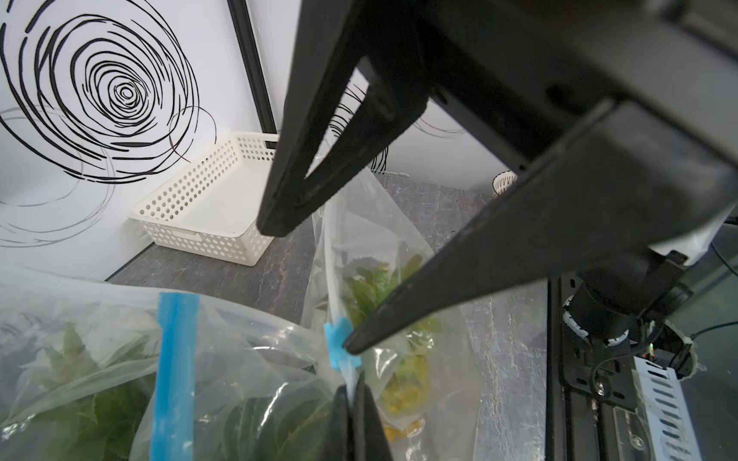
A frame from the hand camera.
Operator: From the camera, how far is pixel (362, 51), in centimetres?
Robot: 7.4cm
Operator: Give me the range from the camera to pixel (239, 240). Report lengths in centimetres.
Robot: 45.9cm
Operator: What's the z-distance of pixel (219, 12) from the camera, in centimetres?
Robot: 63.5cm
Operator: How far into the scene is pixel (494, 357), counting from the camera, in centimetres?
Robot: 38.6cm
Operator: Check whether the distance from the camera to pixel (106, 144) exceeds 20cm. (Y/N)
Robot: Y
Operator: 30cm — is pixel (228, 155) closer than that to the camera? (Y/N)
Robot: N
